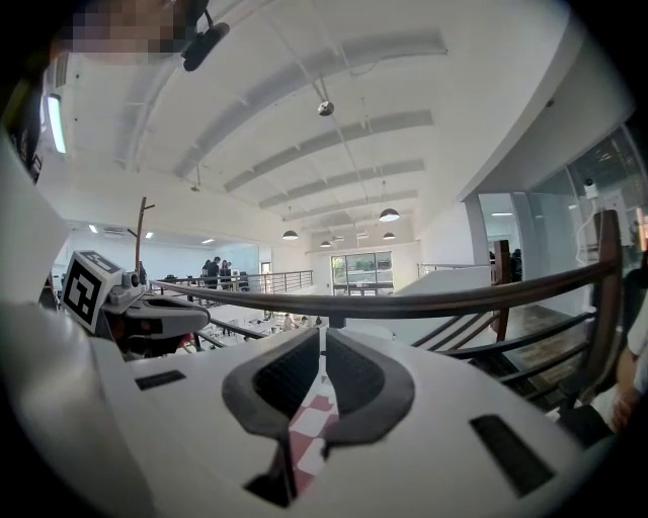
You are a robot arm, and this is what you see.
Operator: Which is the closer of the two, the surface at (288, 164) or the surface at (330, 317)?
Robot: surface at (330, 317)
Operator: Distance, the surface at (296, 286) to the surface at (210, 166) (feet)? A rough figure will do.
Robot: 17
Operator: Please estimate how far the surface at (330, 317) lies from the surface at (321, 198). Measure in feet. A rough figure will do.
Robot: 17
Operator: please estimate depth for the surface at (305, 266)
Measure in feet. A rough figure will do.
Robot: 22
